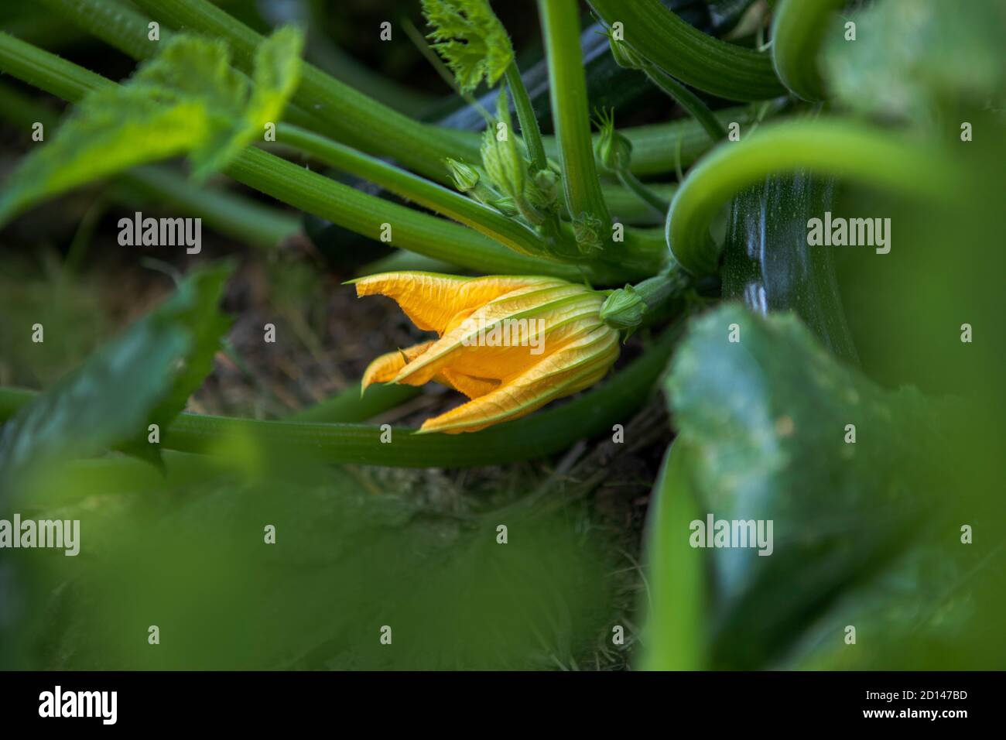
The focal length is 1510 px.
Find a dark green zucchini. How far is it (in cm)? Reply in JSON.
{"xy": [787, 258], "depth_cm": 59.8}
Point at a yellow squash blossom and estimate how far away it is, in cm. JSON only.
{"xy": [494, 342], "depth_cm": 57.7}
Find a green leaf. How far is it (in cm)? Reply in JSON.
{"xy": [798, 471], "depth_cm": 46.0}
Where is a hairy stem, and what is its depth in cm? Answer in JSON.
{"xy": [413, 188], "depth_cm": 58.1}
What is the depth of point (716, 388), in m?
0.471
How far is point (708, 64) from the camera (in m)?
0.614
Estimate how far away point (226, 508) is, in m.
0.674
